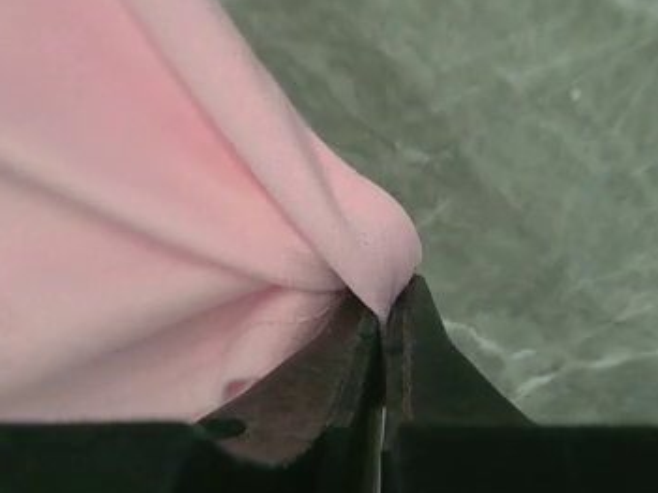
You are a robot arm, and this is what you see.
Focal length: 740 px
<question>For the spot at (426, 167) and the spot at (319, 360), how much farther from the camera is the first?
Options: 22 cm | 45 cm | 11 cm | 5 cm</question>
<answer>22 cm</answer>
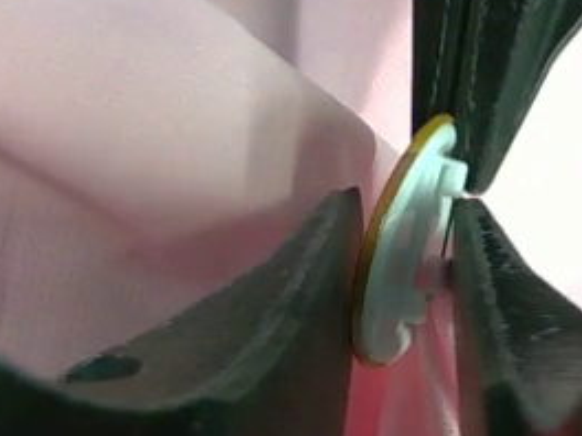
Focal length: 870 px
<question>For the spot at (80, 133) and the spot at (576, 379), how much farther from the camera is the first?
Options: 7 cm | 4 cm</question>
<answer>7 cm</answer>
